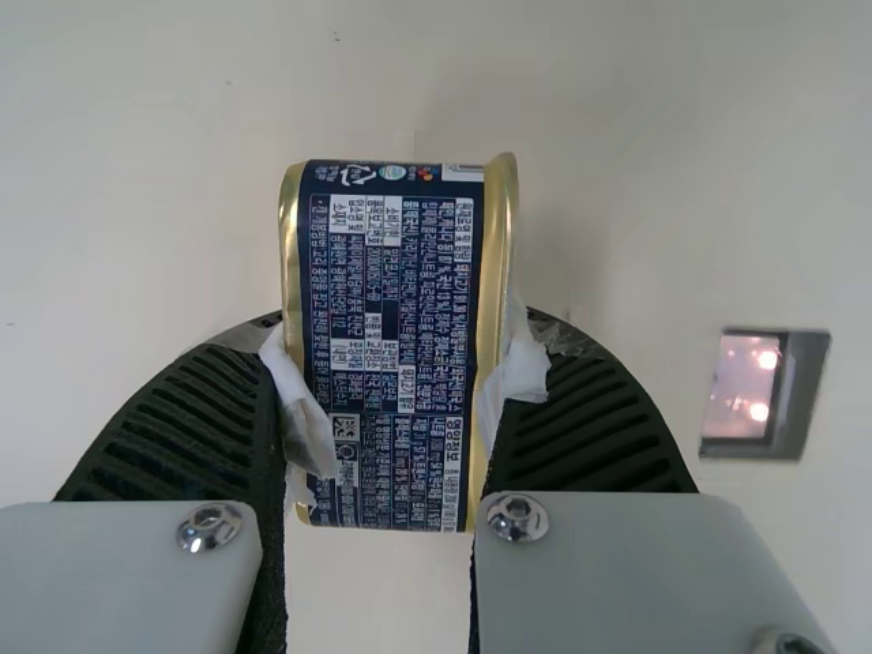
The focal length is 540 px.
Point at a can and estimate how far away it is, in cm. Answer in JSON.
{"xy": [398, 248], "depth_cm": 10.0}
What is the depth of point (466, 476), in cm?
11.3
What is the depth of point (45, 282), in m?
0.185
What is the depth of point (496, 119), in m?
0.187
